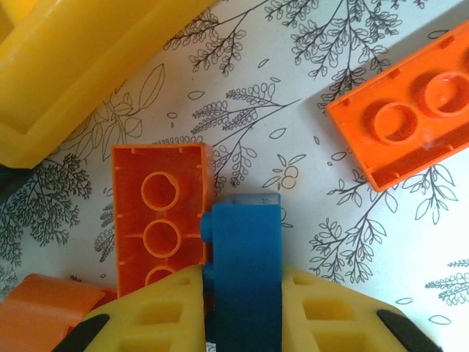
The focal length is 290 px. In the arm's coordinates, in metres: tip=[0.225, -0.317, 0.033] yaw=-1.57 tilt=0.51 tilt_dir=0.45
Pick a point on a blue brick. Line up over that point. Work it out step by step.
Blue brick: at (245, 235)
Spot straight below the gripper: (242, 280)
Gap right in the picture ≈ 0.004 m
Gap up in the picture ≈ 0.018 m
Picture right, in the arm's axes = (cos(yaw), sin(yaw)) = (cos(-1.57), sin(-1.57)) = (0.001, -1.000)
Picture up, in the arm's axes = (-sin(yaw), cos(yaw)) = (1.000, 0.001)
Move = gap right × picture right + gap up × picture up = 0.004 × (0.001, -1.000) + 0.018 × (1.000, 0.001) = (0.018, -0.004) m
Target = tip + move = (0.225, -0.317) + (0.018, -0.004) = (0.243, -0.321) m
Distance to move = √(0.018² + (-0.004)²) = 0.018 m
Lined up before moving (within 0.02 m)? 0.018 < 0.02, so yes
